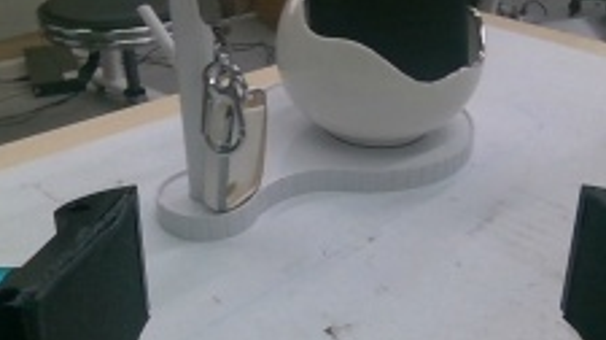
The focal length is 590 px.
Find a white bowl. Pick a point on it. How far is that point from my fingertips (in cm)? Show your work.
Where the fingertips would meet: pixel (354, 254), depth ≈ 11.4 cm
White bowl: pixel (362, 101), depth ≈ 34.6 cm
Ahead = object depth - fingertip depth = 34.6 - 11.4 = 23.2 cm
Right of the fingertips ≈ 2.4 cm
Down from the fingertips ≈ -7.5 cm
Total distance = sqrt(ahead^2 + right^2 + down^2) = sqrt(23.2^2 + 2.4^2 + (-7.5)^2) = 24.5 cm
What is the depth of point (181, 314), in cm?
27.3
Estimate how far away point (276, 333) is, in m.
0.264
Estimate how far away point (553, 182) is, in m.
0.381
